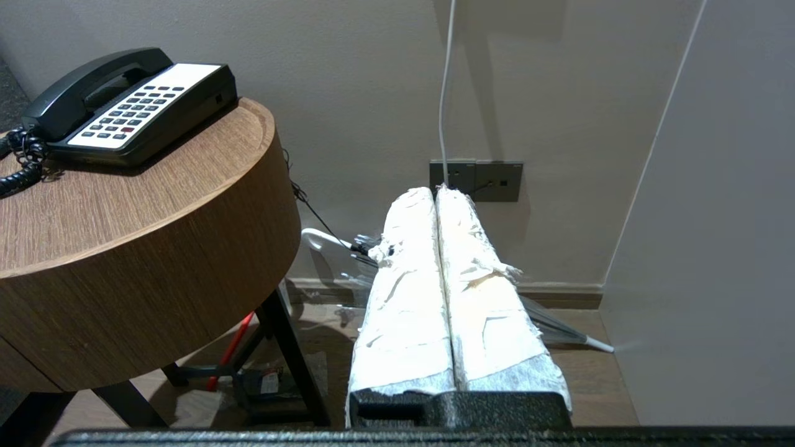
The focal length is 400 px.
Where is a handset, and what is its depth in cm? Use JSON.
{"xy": [56, 112], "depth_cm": 44.3}
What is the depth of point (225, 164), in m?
0.431
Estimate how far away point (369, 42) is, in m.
0.618
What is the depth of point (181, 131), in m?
0.482
